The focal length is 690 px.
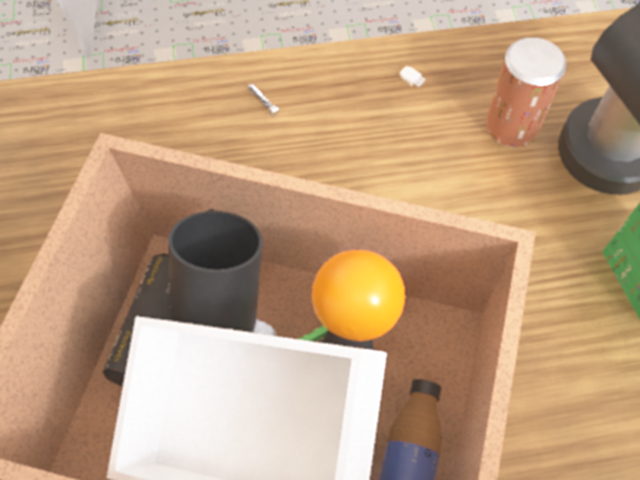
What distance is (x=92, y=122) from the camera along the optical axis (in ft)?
2.822

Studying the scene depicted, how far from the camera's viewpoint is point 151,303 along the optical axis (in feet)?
2.247

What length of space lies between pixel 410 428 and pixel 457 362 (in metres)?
0.108

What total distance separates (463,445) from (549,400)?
0.403 ft

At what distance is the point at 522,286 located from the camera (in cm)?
55.9

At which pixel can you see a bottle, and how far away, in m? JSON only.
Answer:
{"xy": [407, 477], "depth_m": 0.603}

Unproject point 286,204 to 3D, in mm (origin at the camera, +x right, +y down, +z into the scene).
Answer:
(-30, -33, 634)

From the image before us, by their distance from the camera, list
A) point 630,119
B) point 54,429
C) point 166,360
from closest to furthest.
1. point 166,360
2. point 54,429
3. point 630,119

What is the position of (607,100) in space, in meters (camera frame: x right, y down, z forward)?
(0.312, -0.152, 0.733)

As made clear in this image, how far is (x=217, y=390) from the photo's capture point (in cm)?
57.8

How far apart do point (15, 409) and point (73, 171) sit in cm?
33.3

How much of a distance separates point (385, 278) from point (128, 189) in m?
0.283

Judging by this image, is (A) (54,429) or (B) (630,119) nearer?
(A) (54,429)

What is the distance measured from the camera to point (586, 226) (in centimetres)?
77.5

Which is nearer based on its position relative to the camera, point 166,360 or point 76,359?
point 166,360

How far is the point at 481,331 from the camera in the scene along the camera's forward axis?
27.44 inches

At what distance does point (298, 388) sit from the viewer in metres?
0.550

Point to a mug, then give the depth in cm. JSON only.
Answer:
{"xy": [216, 289], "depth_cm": 57.7}

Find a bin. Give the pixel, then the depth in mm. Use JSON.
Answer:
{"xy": [249, 422], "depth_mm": 561}

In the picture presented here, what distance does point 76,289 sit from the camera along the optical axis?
63.6 centimetres
